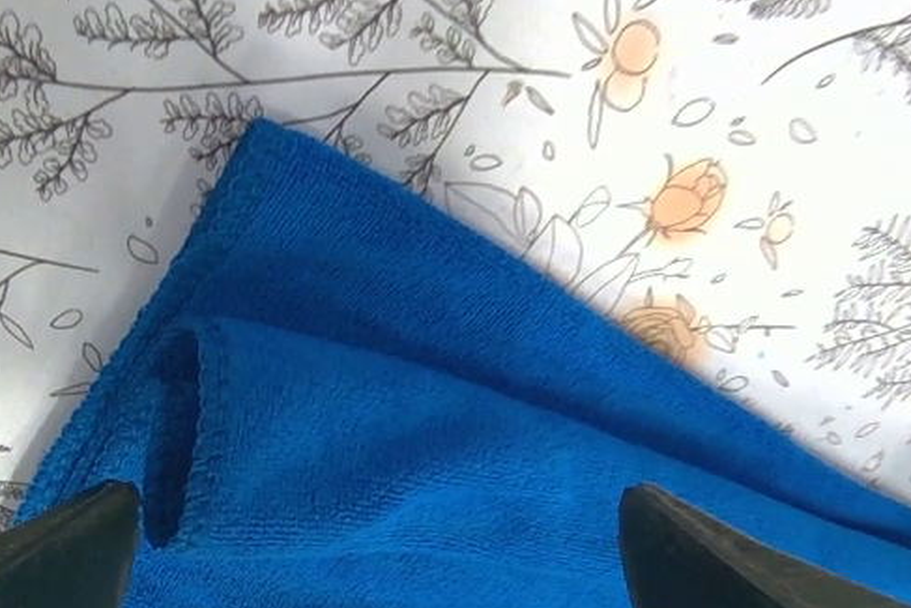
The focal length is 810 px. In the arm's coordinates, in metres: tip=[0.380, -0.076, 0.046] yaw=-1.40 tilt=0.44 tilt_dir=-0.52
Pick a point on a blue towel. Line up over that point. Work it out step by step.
Blue towel: at (384, 421)
Going straight down, the gripper lands at: (355, 451)
Offset right in the picture ≈ 0.008 m
Offset up in the picture ≈ 0.003 m
Picture right, in the arm's axes = (cos(yaw), sin(yaw)) = (cos(-1.40), sin(-1.40)) = (0.170, -0.985)
Picture up, in the arm's axes = (-sin(yaw), cos(yaw)) = (0.985, 0.170)
Move = offset right * picture right + offset up * picture up = 0.008 * (0.170, -0.985) + 0.003 * (0.985, 0.170) = (0.004, -0.007) m
Target = tip + move = (0.380, -0.076) + (0.004, -0.007) = (0.384, -0.083) m
Length of the move = sqrt(0.004^2 + (-0.007)^2) = 0.008 m
Lined up before moving (within 0.02 m)? 0.008 < 0.02, so yes
